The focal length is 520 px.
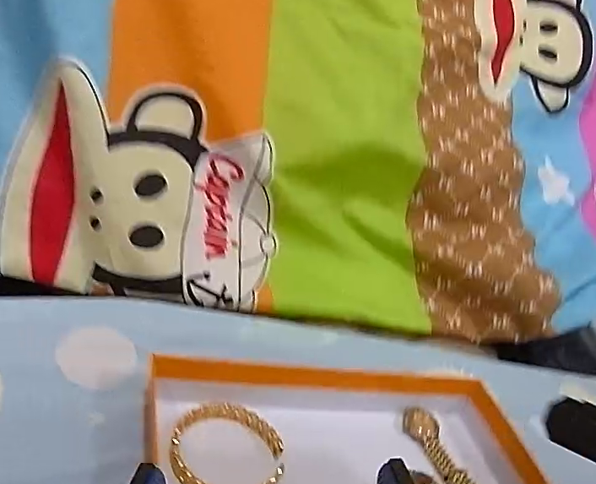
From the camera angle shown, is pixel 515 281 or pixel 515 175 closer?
pixel 515 281

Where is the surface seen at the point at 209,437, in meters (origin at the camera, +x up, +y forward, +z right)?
(-0.096, 0.242, -0.044)

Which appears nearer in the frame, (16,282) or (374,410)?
(374,410)

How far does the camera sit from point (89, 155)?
333mm

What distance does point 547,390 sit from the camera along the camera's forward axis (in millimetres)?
388

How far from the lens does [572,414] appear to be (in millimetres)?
173

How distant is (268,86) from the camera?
16.20 inches

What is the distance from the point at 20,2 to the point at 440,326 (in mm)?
439

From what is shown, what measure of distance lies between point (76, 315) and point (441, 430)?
239 millimetres

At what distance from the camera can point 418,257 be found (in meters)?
0.46

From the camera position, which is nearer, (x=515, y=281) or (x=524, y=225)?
(x=515, y=281)

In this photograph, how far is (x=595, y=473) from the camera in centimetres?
30.6

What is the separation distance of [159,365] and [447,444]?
0.589 feet

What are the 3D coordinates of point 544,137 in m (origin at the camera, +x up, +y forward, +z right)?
(0.134, 0.561, 0.290)

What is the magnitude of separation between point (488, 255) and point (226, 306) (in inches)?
9.65

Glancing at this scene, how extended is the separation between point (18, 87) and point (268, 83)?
0.19m

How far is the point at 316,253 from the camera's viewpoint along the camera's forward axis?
1.447 feet

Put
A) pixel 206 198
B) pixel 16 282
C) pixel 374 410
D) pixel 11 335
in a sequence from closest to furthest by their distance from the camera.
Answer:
1. pixel 11 335
2. pixel 374 410
3. pixel 16 282
4. pixel 206 198

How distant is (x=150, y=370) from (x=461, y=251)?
318 mm

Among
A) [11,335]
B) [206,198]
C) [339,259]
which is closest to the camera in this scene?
[11,335]

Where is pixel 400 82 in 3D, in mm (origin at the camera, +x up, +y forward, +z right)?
(149, 458, 94)

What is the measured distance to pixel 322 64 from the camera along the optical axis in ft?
1.41

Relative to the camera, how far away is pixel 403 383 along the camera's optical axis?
298 millimetres
